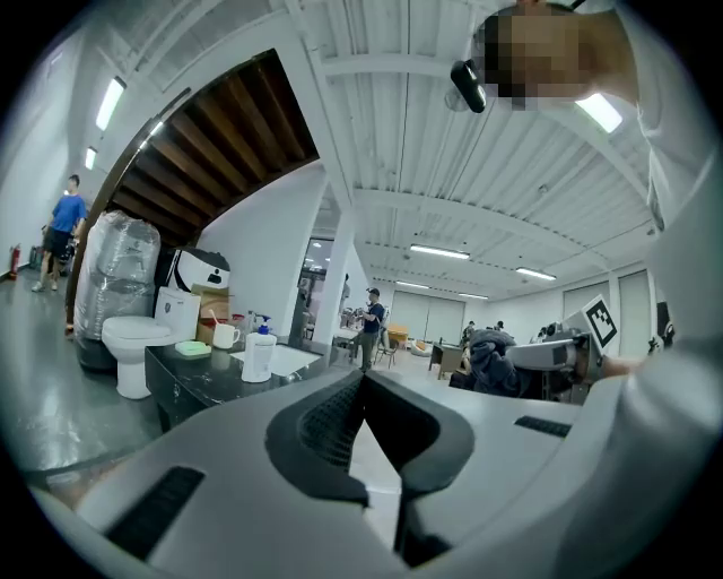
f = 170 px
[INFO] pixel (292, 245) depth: 1.6m
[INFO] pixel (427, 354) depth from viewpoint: 5.0m
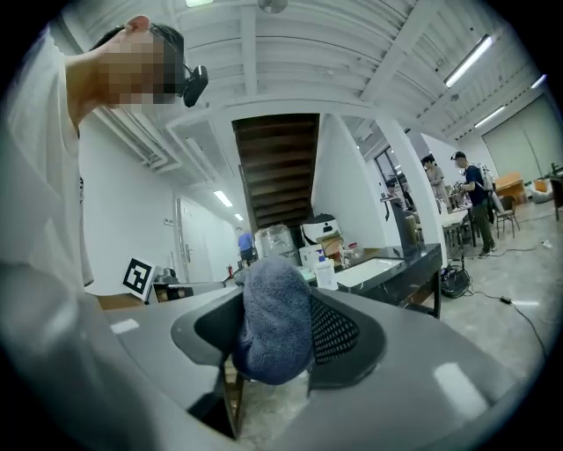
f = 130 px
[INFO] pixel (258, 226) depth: 2.9m
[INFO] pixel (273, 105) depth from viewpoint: 1.3m
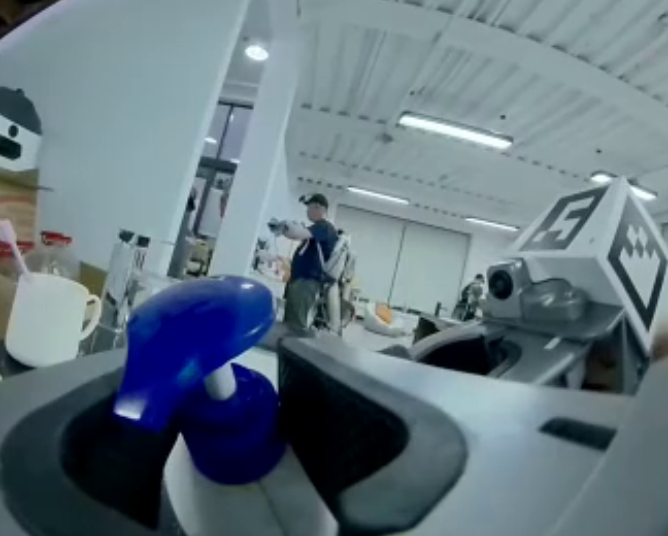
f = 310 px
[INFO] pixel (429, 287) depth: 5.2m
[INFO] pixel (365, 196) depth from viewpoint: 4.9m
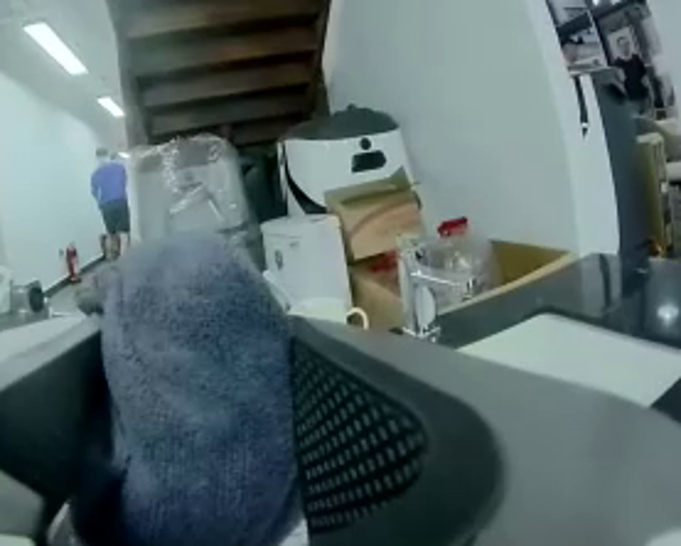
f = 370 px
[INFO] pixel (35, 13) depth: 1.5m
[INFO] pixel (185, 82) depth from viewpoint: 2.0m
